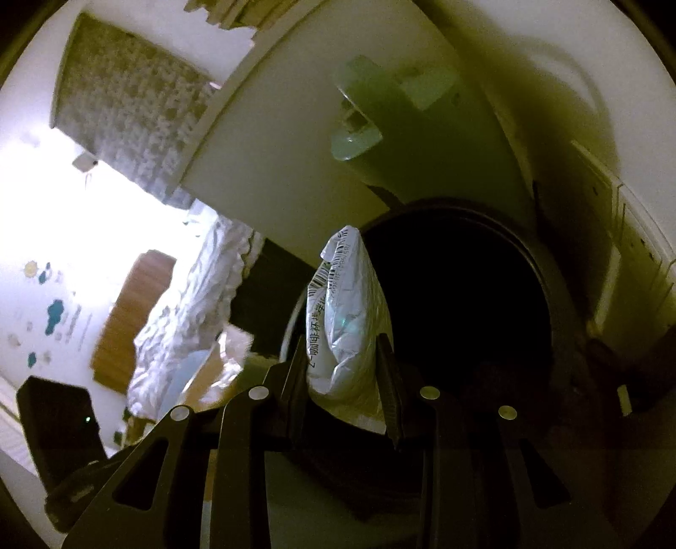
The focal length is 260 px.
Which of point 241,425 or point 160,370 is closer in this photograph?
point 241,425

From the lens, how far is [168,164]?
1615mm

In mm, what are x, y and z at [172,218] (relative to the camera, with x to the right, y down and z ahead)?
(-1625, -606, 2116)

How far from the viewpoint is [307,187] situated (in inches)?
19.52

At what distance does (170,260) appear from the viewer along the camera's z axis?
2534 millimetres

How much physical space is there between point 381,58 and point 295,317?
400mm

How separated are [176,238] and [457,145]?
2844 mm

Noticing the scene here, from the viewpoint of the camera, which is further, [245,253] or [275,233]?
[245,253]

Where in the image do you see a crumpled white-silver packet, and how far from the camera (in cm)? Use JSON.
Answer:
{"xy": [347, 321], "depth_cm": 10.1}

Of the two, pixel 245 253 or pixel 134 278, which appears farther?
pixel 134 278

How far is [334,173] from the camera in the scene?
0.467 m

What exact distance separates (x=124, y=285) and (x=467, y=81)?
3.037m

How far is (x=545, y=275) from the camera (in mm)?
135

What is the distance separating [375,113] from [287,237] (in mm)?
459

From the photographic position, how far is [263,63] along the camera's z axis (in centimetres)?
28.9

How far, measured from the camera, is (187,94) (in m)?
1.188

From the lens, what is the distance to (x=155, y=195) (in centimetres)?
184.6

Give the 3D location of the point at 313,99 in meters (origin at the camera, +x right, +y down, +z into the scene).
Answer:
(-0.042, -0.295, 0.347)
